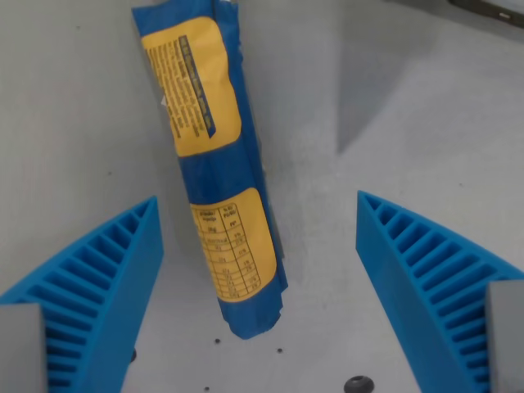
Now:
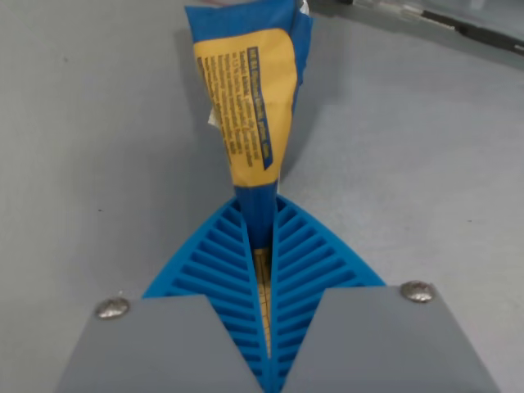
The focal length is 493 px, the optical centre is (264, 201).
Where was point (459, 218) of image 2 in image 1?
[452, 181]
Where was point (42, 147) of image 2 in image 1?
[58, 114]
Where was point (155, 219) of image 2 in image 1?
[164, 184]
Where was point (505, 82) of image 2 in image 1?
[494, 49]
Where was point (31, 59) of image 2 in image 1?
[48, 29]
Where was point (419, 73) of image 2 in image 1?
[413, 40]
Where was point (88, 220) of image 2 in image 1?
[102, 184]
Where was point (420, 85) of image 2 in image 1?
[414, 52]
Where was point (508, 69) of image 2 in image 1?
[497, 36]
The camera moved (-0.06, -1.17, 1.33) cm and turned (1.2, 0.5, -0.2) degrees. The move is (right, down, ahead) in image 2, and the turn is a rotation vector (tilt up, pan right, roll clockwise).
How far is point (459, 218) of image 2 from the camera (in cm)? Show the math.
Match in image 1: (452, 181)
Lens distortion: small
Corrected for the turn = (452, 181) rotated by (-1.2, -0.5, 0.2) degrees = (447, 192)
Disparity in y = 192 − 218 = -26 px
Pixels from centre = 192 − 201 = -9 px
Depth = (focal length × move down − pixels from centre × move ahead) ÷ disparity = (493 × (-1.17) − (-9) × 1.33) ÷ (-26) = (-576.81 − (-11.97)) ÷ (-26) = -564.84 ÷ (-26) = 21.7 cm
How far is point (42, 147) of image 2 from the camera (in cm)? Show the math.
Match in image 1: (58, 114)
Lens distortion: small
Corrected for the turn = (58, 114) rotated by (-1.2, -0.5, 0.2) degrees = (54, 124)
Disparity in y = 124 − 147 = -23 px
Pixels from centre = 124 − 201 = -77 px
Depth = (focal length × move down − pixels from centre × move ahead) ÷ disparity = (493 × (-1.17) − (-77) × 1.33) ÷ (-23) = (-576.81 − (-102.41)) ÷ (-23) = -474.4 ÷ (-23) = 20.6 cm
